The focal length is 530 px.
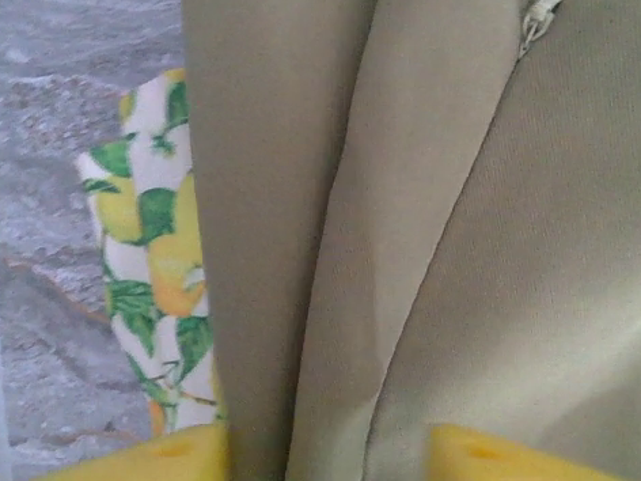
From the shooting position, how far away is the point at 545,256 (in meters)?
0.12

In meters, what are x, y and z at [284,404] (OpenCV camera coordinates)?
(-0.007, 0.034, 0.108)

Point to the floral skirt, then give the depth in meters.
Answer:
(155,280), 0.147 meters

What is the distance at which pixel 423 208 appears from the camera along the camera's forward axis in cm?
10.9

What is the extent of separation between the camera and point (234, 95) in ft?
0.39

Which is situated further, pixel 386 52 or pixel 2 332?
pixel 2 332

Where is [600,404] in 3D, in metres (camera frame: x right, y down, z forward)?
(0.071, 0.041, 0.133)

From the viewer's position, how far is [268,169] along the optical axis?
0.12 metres

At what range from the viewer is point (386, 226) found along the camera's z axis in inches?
4.12

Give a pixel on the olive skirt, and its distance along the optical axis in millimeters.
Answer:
(528,280), 113 millimeters

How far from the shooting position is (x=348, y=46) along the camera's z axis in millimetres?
116

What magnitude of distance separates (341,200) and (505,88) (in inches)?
1.86

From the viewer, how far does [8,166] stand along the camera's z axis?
18.2cm

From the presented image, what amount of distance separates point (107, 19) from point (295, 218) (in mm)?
113

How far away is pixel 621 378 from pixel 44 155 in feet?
0.62

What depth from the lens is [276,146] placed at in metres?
0.12

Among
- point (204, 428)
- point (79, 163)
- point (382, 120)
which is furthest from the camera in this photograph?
point (79, 163)

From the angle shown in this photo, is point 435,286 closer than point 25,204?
Yes

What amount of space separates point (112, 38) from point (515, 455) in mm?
172
